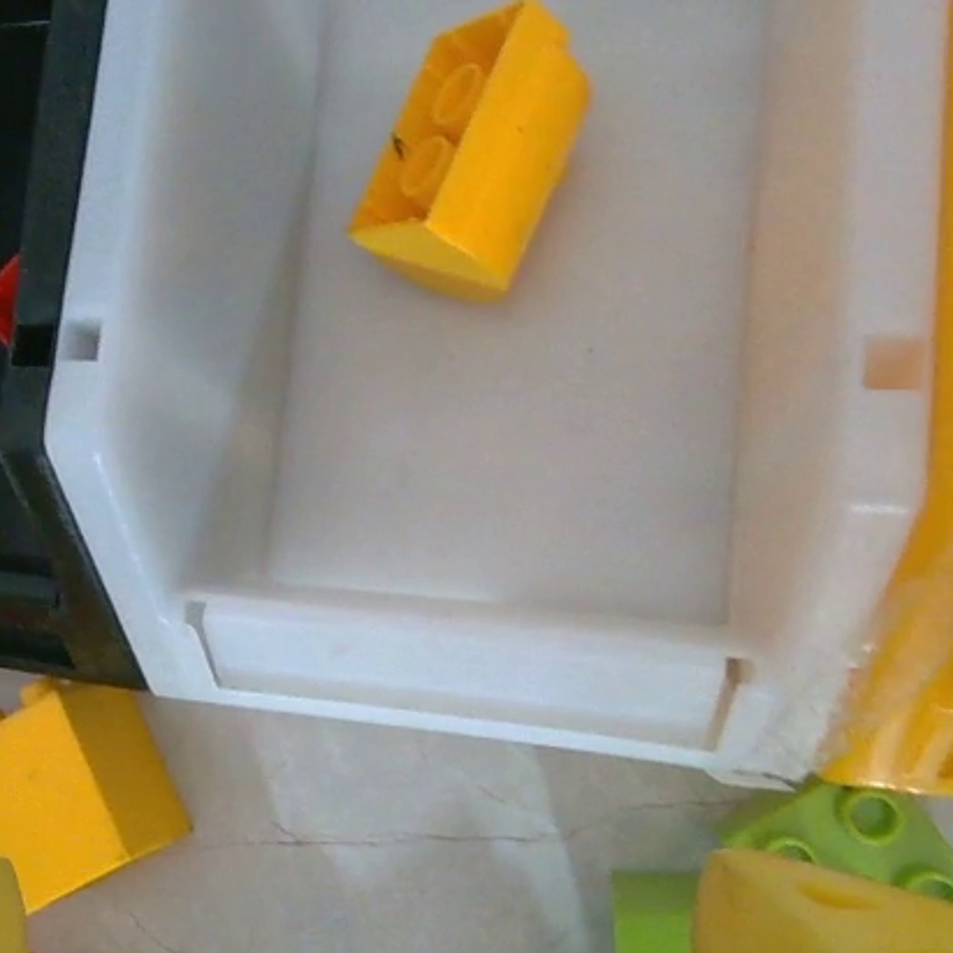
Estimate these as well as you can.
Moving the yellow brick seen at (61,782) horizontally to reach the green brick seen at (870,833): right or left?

Right.

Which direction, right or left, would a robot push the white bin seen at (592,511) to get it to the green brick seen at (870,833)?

Right.

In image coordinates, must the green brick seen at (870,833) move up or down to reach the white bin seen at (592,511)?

Up.

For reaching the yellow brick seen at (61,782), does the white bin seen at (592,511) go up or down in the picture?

Down.

